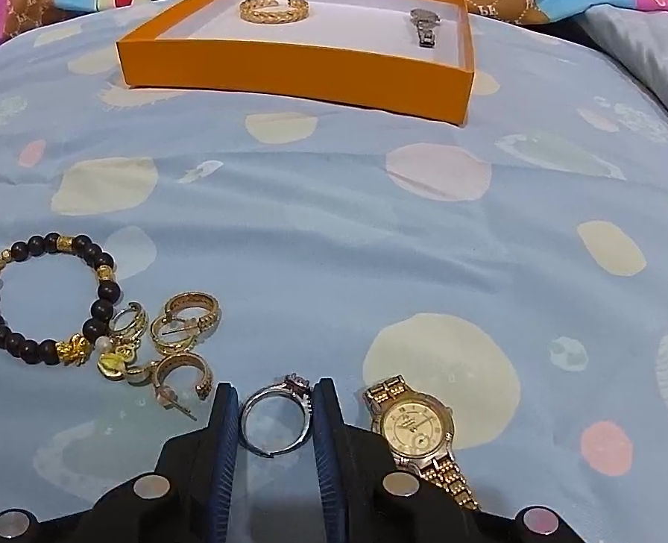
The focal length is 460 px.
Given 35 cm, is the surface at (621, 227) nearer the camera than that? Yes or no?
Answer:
yes
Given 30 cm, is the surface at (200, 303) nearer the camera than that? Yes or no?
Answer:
yes
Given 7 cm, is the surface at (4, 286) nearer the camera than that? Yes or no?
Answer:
no
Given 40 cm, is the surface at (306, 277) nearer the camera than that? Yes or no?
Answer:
yes
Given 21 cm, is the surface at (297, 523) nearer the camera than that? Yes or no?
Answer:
yes
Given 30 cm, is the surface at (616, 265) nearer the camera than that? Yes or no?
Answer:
yes
